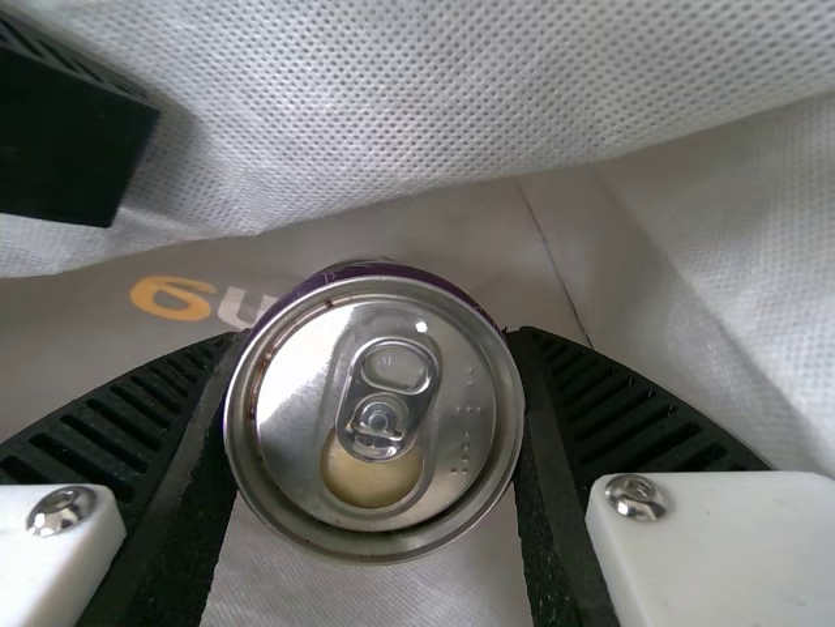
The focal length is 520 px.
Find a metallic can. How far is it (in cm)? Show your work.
Pixel: (375, 399)
Edges: (329, 554), (423, 272)
Apparent span = √((423 - 329)² + (554 - 272)²) = 297 px
Actual span ≈ 5.4 cm
Depth = focal length × actual span / apparent span = 520 × 5.4 / 297 = 9.5 cm
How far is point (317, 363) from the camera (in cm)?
9.2
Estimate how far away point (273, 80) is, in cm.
8.1
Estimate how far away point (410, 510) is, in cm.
9.4
